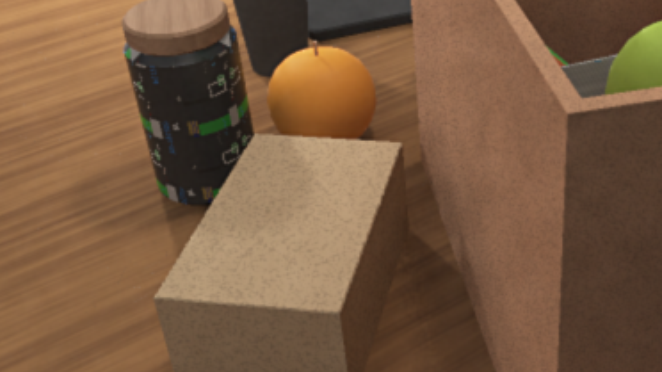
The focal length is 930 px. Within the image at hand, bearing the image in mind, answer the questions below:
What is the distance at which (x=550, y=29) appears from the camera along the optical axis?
0.60 meters

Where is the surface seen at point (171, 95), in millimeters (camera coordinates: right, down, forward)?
(-96, -57, 589)

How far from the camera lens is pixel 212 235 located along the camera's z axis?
1.669 feet

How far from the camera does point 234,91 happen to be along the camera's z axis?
1.992 feet

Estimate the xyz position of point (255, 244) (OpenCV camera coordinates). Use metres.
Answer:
(-0.038, 0.030, 0.498)

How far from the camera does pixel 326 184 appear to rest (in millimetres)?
535

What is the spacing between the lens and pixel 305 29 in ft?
2.52

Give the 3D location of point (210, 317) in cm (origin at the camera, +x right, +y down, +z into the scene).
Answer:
(-5.7, 6.4, 47.4)

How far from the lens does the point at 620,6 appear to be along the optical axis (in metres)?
0.60

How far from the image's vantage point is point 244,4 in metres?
0.74

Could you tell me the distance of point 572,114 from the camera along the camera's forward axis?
0.29 metres

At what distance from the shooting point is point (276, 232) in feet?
1.66
